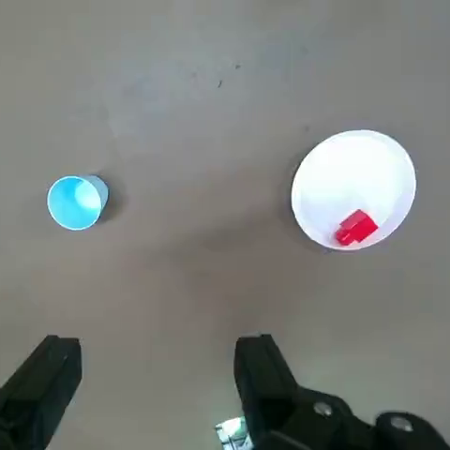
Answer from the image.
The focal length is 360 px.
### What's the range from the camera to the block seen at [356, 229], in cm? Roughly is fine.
around 55 centimetres

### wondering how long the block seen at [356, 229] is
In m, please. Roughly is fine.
around 0.06 metres

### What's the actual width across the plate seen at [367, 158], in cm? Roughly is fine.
around 19 centimetres

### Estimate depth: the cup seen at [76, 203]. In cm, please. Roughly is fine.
around 56 centimetres

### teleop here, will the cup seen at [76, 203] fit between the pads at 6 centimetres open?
no

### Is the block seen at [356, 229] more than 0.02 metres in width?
yes

